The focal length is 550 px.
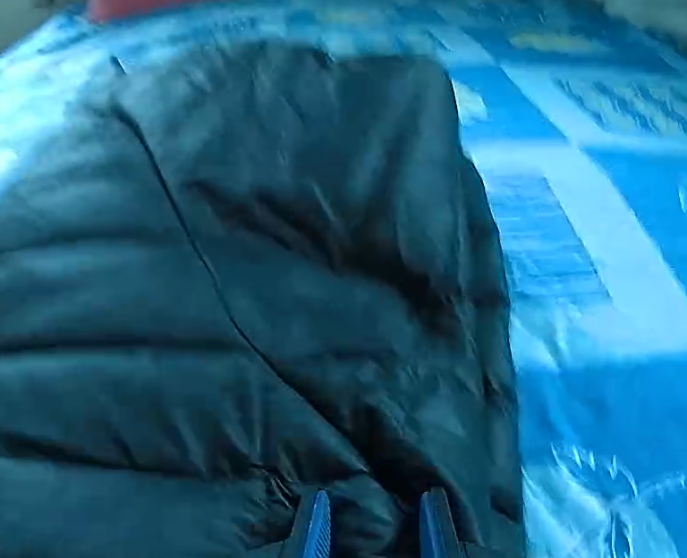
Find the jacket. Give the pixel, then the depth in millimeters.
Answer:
(199, 295), 176 millimeters

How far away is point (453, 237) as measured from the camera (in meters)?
0.183

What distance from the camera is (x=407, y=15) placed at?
78.7cm

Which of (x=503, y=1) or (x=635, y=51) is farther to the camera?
(x=503, y=1)

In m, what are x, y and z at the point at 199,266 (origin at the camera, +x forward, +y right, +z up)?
(0.183, -0.049, 0.005)

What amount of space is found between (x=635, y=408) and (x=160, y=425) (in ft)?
0.613

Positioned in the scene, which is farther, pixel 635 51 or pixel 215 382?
pixel 635 51

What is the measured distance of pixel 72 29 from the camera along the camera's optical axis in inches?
46.97

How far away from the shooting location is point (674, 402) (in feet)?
0.669

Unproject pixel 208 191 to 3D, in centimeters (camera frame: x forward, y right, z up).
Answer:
(19.8, -5.0, 3.3)

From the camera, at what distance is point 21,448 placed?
15.5 cm

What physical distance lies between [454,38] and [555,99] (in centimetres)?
24.2

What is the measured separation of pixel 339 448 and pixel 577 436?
11.3 centimetres

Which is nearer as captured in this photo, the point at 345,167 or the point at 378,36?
the point at 345,167

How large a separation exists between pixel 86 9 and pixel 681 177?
1580 millimetres

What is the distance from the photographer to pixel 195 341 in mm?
167

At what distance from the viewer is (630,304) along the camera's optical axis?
253 mm

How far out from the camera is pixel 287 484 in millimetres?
140
